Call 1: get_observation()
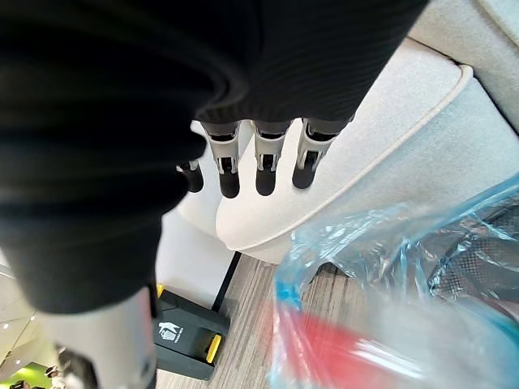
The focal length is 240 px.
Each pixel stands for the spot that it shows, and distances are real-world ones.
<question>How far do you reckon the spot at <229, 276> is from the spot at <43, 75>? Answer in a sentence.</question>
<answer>Measured in 3D, the distance from the spot at <229, 276> to the spot at <43, 75> is 147.6 cm.</answer>
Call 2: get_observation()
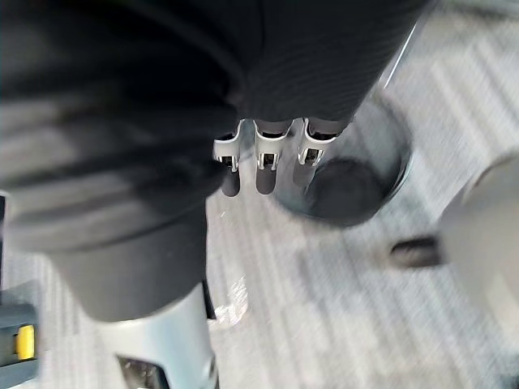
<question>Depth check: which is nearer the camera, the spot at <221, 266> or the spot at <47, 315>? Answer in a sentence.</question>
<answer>Between the spot at <221, 266> and the spot at <47, 315>, the lens is nearest to the spot at <221, 266>.</answer>
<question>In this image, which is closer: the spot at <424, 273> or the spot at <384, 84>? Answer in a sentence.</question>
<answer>Of the two, the spot at <424, 273> and the spot at <384, 84>, the one nearest the camera is the spot at <424, 273>.</answer>
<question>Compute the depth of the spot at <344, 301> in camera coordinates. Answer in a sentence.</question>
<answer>From the viewpoint of this photo, the spot at <344, 301> is 53.6 cm away.</answer>
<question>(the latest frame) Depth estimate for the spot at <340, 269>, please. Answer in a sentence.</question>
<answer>The z-distance from the camera to the spot at <340, 269> is 55.1 cm.</answer>
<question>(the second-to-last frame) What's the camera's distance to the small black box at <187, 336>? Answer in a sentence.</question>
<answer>The small black box at <187, 336> is at a depth of 113.9 cm.</answer>
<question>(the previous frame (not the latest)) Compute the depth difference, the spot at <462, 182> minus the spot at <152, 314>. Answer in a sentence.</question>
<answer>From the camera, the spot at <462, 182> is more distant than the spot at <152, 314> by 18.1 cm.</answer>
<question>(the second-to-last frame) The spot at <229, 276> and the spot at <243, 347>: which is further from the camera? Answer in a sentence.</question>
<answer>Given the spot at <229, 276> and the spot at <243, 347>, the farther one from the lens is the spot at <229, 276>.</answer>
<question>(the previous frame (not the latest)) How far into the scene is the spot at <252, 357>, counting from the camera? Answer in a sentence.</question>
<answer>The depth at the spot at <252, 357> is 80.1 cm.</answer>
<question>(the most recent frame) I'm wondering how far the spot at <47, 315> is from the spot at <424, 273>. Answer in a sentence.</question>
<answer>In the real scene, the spot at <424, 273> and the spot at <47, 315> are separated by 133.2 cm, point to point.</answer>
